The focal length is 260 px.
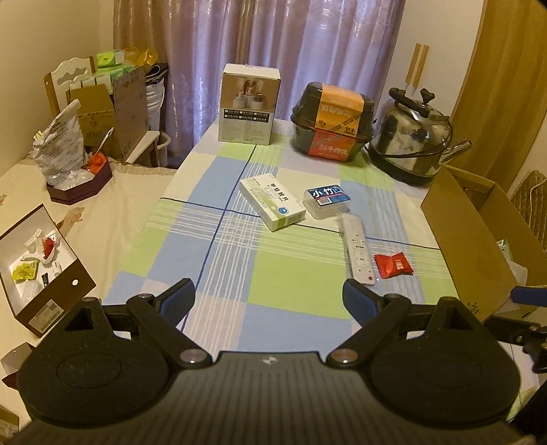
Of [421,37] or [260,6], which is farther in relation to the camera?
[260,6]

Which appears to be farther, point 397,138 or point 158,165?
point 158,165

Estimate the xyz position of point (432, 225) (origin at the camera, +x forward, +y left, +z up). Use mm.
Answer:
(502, -356, -9)

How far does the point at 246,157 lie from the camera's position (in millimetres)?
588

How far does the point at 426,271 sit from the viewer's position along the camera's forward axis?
1.362 ft

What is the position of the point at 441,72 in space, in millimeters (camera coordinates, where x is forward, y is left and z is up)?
(714, -653, 576)

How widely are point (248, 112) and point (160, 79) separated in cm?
107.7

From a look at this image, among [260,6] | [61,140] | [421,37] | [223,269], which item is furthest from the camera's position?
[260,6]

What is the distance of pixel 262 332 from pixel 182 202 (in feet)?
0.907

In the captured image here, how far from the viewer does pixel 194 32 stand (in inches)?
46.97

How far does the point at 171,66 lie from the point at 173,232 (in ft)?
4.791

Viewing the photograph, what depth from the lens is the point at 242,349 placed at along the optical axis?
0.283 m

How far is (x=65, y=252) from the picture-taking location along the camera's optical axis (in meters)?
0.569

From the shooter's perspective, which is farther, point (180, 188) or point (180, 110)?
point (180, 110)

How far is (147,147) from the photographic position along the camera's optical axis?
120.5 cm

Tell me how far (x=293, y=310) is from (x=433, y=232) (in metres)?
0.378

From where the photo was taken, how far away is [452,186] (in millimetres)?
433

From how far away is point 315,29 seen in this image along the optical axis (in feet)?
3.902

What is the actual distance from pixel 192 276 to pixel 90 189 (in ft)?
2.433

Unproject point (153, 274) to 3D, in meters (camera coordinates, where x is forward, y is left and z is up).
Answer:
(0.334, 0.171, -0.075)

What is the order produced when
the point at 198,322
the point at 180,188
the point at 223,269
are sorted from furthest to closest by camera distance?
the point at 180,188, the point at 223,269, the point at 198,322

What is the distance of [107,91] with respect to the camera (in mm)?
806
